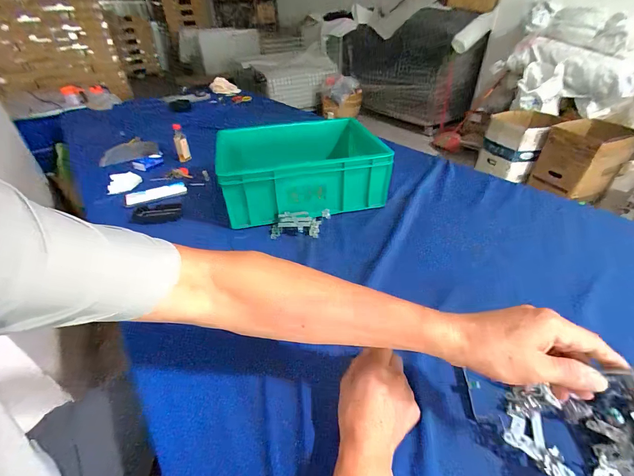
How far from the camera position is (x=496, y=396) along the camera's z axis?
387mm

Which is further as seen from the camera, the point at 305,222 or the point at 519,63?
the point at 519,63

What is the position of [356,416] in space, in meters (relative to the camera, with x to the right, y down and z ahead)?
(0.043, 0.194, 0.329)

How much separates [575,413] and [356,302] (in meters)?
0.305

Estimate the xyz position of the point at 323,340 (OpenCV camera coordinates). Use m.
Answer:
(0.006, 0.106, 0.310)

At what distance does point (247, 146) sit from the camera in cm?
89.4

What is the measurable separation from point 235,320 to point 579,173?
2213 millimetres

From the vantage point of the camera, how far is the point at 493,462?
338 millimetres

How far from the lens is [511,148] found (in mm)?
1891

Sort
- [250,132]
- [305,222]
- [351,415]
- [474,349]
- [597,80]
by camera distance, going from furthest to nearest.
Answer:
[597,80] → [250,132] → [305,222] → [351,415] → [474,349]

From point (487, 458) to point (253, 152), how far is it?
0.856 metres

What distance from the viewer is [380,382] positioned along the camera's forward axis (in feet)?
1.118

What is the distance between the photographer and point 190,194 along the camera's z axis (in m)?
0.856

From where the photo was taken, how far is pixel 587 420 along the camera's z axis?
1.142 feet

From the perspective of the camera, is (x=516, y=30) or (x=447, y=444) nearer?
(x=447, y=444)

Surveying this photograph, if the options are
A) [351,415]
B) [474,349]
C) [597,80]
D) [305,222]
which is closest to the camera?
[474,349]

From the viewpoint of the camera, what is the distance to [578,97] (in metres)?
2.060

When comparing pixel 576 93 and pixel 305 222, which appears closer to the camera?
pixel 305 222

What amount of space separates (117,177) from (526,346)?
0.989 m

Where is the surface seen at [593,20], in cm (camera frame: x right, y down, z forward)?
(175.5, -137.9, 191.8)

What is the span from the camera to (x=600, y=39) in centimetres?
194.8

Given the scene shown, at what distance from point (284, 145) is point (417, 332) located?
2.408 ft

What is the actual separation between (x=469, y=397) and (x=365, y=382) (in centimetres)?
14.8
